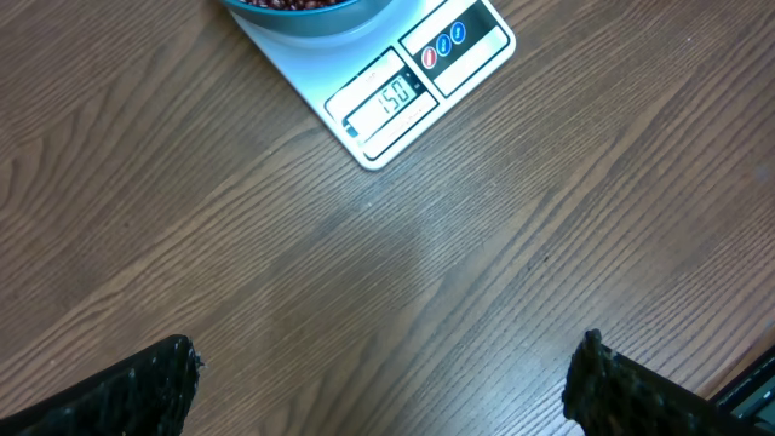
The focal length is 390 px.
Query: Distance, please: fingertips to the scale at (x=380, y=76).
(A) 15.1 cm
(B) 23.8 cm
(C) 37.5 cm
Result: (B)
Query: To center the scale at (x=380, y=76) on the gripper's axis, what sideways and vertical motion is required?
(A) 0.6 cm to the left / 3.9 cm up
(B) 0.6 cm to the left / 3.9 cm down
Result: (A)
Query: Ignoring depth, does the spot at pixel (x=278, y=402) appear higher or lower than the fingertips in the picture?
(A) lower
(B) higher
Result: (A)
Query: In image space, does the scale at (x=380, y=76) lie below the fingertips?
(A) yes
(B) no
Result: (B)
